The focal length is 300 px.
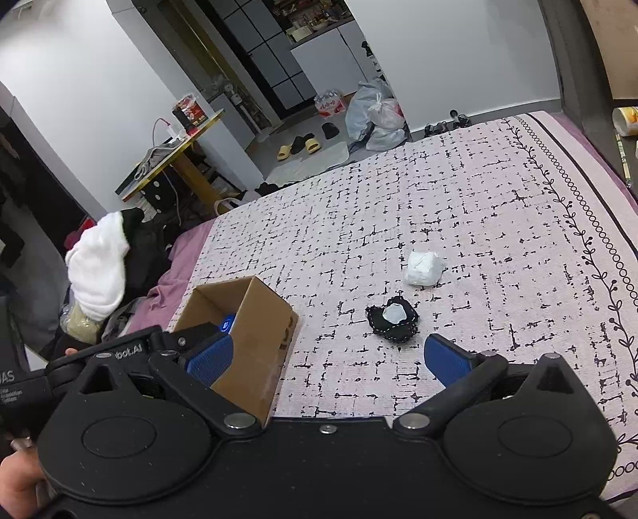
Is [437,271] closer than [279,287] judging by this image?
Yes

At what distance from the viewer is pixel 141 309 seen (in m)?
0.76

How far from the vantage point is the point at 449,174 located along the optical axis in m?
0.47

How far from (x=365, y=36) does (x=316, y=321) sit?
1.35 metres

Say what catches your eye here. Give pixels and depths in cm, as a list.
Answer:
- white crumpled wad (423, 267): 34.7 cm

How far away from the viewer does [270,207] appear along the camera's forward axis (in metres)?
0.73

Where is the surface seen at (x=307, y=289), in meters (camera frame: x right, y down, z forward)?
(-0.031, 0.040, 0.461)

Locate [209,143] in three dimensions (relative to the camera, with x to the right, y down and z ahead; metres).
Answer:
(-0.751, -0.761, 1.685)

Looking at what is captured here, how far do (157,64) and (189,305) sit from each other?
1804 mm

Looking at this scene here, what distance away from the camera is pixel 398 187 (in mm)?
525

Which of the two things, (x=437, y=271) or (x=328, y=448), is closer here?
(x=328, y=448)

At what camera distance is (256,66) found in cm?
275.5

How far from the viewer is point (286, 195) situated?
724mm

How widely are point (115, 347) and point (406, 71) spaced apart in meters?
1.54

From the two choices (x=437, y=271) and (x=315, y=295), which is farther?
(x=315, y=295)

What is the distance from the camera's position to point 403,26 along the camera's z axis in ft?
3.34

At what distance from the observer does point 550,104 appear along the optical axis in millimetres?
1059

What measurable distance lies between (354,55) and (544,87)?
1.68 meters
